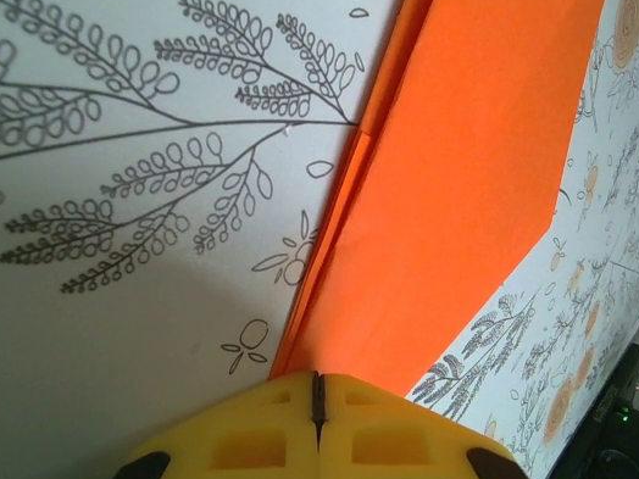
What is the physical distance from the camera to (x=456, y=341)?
145 millimetres

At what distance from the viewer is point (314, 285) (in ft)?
0.297

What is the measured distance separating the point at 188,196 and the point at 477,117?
7.8 centimetres

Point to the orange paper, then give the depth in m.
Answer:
(462, 163), 0.115 m

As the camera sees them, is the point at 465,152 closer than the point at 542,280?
Yes

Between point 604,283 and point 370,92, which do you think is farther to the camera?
point 604,283

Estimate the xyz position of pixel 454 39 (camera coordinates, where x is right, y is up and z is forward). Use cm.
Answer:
(2.8, 4.2, 9.9)

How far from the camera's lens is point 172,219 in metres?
0.065

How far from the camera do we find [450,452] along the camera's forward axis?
63 mm

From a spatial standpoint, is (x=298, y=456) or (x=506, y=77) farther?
(x=506, y=77)

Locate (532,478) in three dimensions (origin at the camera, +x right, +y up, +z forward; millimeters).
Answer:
(118, -133, 269)

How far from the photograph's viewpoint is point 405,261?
10.8 centimetres

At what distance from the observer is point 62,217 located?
5.4 centimetres

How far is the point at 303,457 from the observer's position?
0.205ft

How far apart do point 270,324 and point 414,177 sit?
44mm

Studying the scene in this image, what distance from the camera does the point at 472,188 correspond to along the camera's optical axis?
0.398 ft
